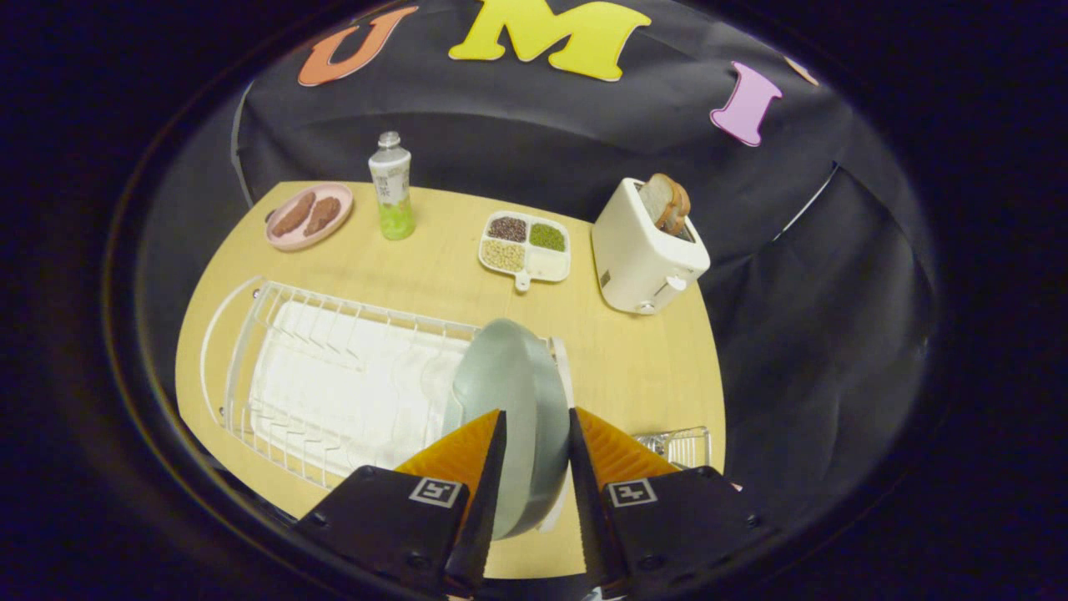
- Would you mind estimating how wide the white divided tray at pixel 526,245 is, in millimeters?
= 171
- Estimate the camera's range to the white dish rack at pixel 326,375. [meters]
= 0.261
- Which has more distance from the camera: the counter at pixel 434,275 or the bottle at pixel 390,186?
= counter
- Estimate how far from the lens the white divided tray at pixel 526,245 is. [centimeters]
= 48.7
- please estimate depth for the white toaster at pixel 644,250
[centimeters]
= 36.0
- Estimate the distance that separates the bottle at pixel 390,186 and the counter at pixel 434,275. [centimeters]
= 18.6
